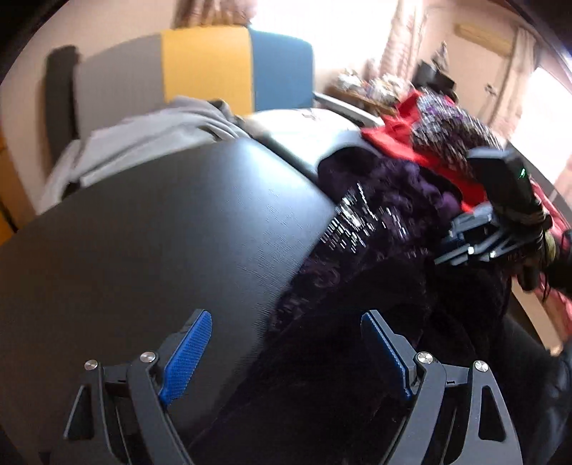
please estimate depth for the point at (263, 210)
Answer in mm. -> approx. 268 mm
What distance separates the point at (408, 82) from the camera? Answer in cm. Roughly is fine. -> approx. 119 cm
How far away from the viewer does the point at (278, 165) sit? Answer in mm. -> approx. 352 mm
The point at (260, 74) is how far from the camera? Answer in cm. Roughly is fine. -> approx. 75 cm
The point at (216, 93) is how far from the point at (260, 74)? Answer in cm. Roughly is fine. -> approx. 23 cm
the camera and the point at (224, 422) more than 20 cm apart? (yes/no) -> no
